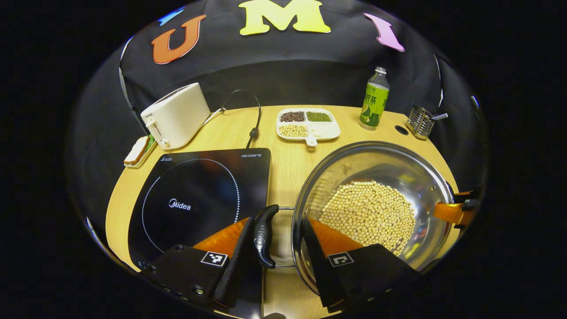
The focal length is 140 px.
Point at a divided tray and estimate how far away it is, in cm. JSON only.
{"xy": [308, 124], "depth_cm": 33.7}
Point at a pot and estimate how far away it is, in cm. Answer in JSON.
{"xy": [376, 208], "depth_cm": 17.0}
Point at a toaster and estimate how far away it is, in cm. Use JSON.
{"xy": [177, 115], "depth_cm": 27.2}
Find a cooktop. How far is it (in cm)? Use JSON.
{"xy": [199, 199], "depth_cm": 17.0}
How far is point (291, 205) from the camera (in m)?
0.209
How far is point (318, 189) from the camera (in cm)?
17.0
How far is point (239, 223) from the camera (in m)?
0.126
